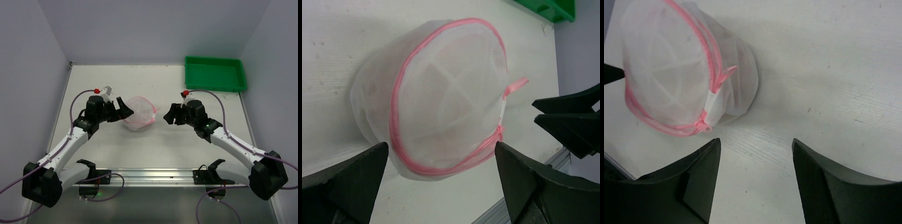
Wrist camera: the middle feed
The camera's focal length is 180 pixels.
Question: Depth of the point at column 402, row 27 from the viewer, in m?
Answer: 0.275

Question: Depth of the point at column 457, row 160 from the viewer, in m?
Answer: 0.184

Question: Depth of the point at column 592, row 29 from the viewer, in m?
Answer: 0.617

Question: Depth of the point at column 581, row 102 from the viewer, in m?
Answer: 0.295

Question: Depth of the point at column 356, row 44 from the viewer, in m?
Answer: 0.233

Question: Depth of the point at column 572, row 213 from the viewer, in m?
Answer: 0.059

